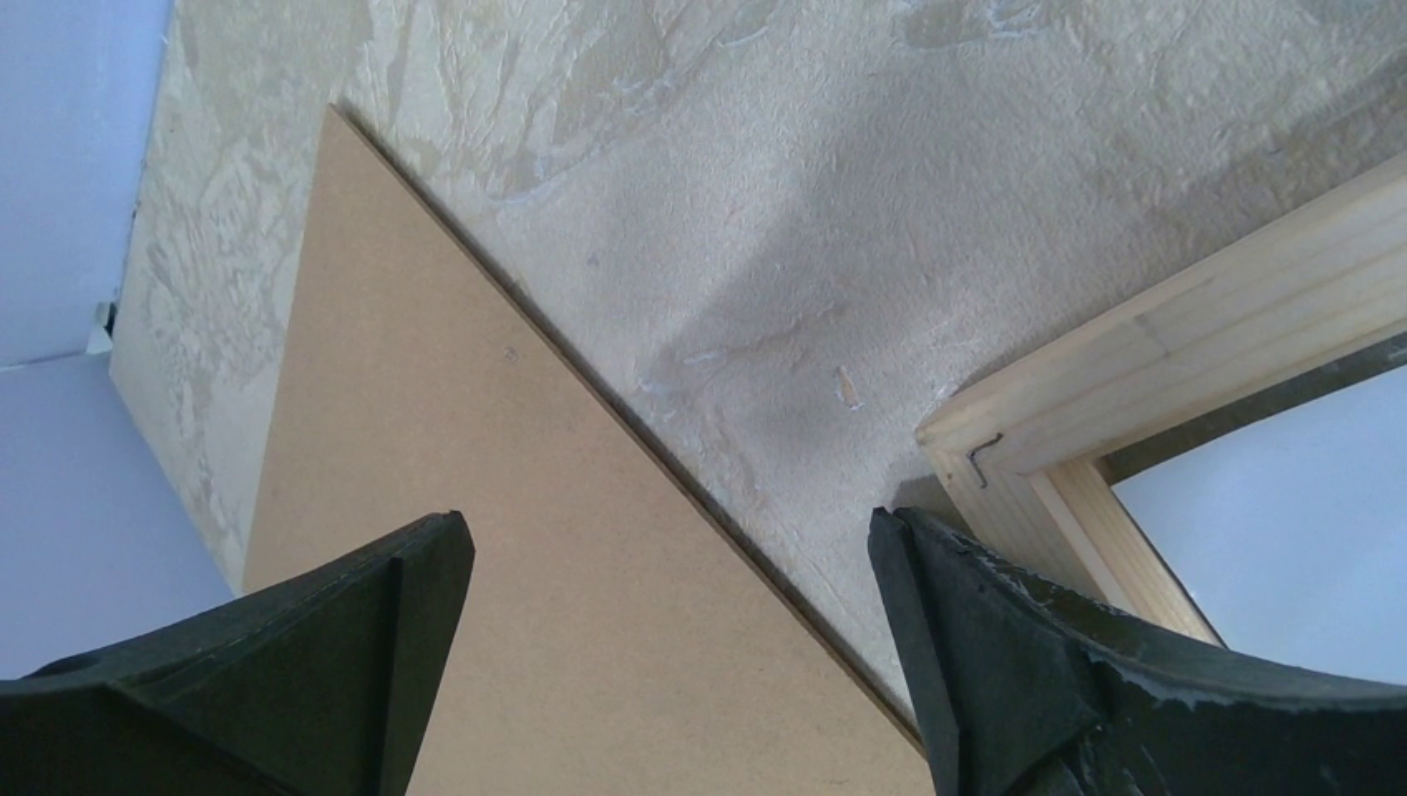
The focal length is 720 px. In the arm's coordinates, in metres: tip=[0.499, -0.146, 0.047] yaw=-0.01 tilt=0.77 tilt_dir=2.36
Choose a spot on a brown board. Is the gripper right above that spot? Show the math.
Brown board: pixel (642, 679)
Where the gripper would land: (753, 476)
Error right in the image ≈ -0.038 m
Error up in the image ≈ -0.078 m
Image right, in the arm's axes = (cos(yaw), sin(yaw)) = (cos(-0.01), sin(-0.01)) = (1.000, -0.010)
Image up, in the arm's axes = (-sin(yaw), cos(yaw)) = (0.010, 1.000)
Move = error right × image right + error up × image up = -0.038 × (1.000, -0.010) + (-0.078) × (0.010, 1.000) = (-0.039, -0.078) m
Target = tip + move = (0.499, -0.146) + (-0.039, -0.078) = (0.460, -0.224) m
Length of the move = √((-0.039)² + (-0.078)²) = 0.087 m
Lined up (within 0.02 m)? 0.087 ≥ 0.02, so no
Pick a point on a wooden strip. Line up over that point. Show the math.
Wooden strip: pixel (1291, 299)
Where the gripper would land: (753, 476)
Error right in the image ≈ 0.091 m
Error up in the image ≈ 0.056 m
Image right, in the arm's axes = (cos(yaw), sin(yaw)) = (cos(-0.01), sin(-0.01)) = (1.000, -0.010)
Image up, in the arm's axes = (-sin(yaw), cos(yaw)) = (0.010, 1.000)
Move = error right × image right + error up × image up = 0.091 × (1.000, -0.010) + 0.056 × (0.010, 1.000) = (0.092, 0.055) m
Target = tip + move = (0.499, -0.146) + (0.092, 0.055) = (0.591, -0.091) m
Length of the move = √(0.092² + 0.055²) = 0.107 m
Already lined up (within 0.02 m)? 0.107 ≥ 0.02, so no
